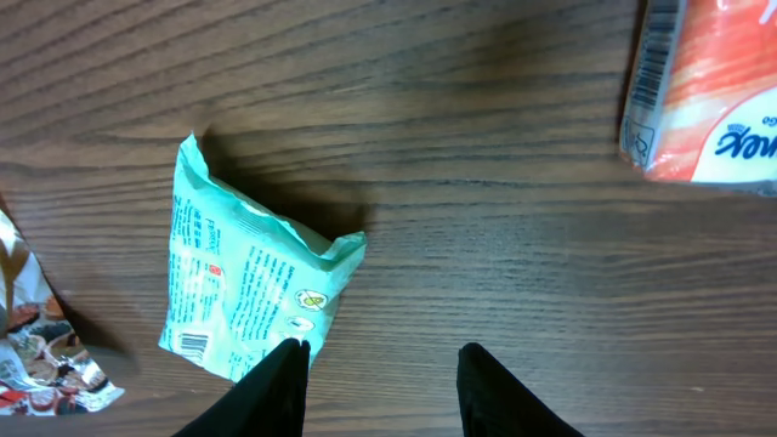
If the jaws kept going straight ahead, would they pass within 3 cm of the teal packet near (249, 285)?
No

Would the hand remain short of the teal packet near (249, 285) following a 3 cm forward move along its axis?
Yes

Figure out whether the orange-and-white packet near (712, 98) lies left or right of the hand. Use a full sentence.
The orange-and-white packet near (712, 98) lies to the gripper's right.

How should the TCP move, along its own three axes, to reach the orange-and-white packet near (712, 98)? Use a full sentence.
Measured from the fingertips in the end effector's frame, the orange-and-white packet near (712, 98) lies 7.9 cm to the right, 5.8 cm up and 2.6 cm forward.

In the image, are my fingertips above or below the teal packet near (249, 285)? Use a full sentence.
In the image, the fingertips are below the teal packet near (249, 285).

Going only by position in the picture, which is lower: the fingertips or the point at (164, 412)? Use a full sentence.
The point at (164, 412) is lower in the picture.

